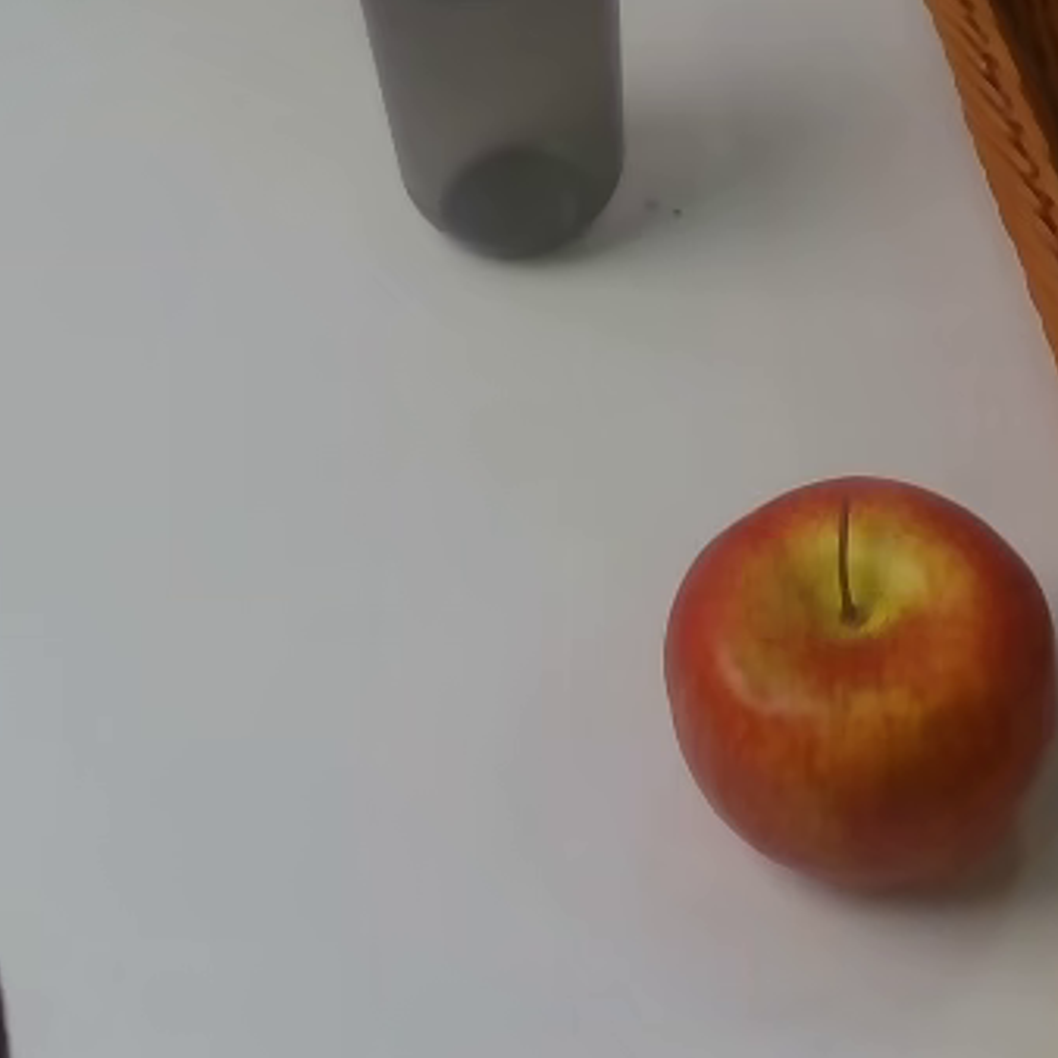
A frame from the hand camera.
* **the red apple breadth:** 7.9 centimetres
